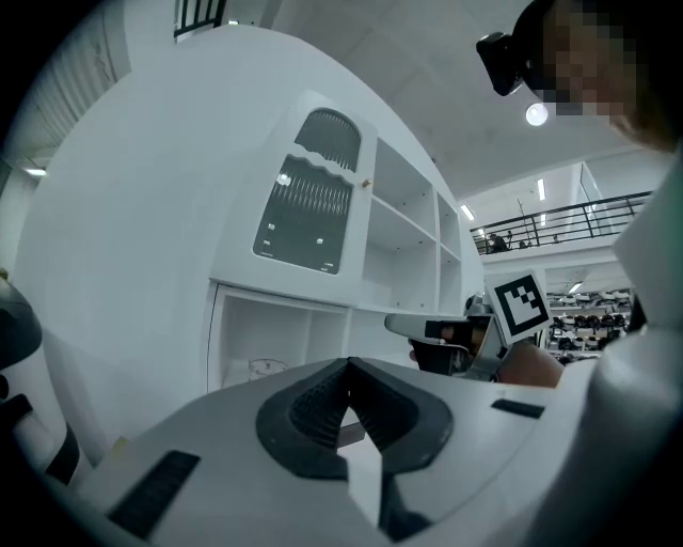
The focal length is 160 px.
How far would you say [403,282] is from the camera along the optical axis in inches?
28.51

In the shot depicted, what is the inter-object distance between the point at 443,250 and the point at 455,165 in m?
4.779

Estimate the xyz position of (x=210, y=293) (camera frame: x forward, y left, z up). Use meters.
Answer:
(0.230, 0.228, -0.033)

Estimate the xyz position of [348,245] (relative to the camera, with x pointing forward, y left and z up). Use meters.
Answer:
(0.363, -0.010, 0.067)

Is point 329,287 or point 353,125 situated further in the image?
point 353,125

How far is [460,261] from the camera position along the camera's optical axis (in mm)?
753

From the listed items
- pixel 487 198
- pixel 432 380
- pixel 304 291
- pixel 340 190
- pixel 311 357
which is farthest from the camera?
pixel 487 198

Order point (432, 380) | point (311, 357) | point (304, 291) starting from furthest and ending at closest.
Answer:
point (311, 357), point (304, 291), point (432, 380)

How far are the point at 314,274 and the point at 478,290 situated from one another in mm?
2065

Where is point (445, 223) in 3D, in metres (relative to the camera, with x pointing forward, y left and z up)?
(0.863, -0.617, 0.308)

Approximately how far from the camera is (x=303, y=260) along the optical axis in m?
0.311

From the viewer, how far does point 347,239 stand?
36.3 centimetres

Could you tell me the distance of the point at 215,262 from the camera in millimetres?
226

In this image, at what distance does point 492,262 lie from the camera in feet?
9.938

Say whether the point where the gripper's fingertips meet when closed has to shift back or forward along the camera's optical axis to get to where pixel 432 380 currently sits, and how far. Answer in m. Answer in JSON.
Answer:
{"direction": "back", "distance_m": 0.042}

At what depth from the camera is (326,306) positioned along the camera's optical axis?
0.341 metres

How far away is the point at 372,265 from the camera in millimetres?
730

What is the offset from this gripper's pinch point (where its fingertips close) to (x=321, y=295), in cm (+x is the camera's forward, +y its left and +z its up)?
(20.9, 5.3, 1.1)

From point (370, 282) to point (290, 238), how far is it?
48.2 cm

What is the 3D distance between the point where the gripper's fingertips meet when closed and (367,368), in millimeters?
24

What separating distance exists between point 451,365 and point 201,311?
397 millimetres

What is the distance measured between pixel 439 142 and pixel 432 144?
180 mm

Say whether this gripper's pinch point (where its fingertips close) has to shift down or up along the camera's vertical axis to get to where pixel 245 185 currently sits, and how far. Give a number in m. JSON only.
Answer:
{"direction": "up", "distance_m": 0.223}

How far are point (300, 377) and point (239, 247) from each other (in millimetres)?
255

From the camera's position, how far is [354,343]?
65.5 cm

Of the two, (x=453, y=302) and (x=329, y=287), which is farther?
(x=453, y=302)
